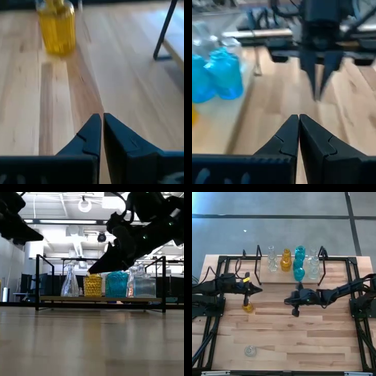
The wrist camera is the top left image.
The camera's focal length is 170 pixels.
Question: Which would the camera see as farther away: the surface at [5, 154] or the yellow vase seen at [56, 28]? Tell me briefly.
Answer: I think the yellow vase seen at [56, 28].

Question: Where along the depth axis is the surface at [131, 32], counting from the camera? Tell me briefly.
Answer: 36.5 cm, roughly.

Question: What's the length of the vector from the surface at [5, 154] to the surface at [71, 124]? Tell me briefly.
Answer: Somewhere around 8.5 cm.

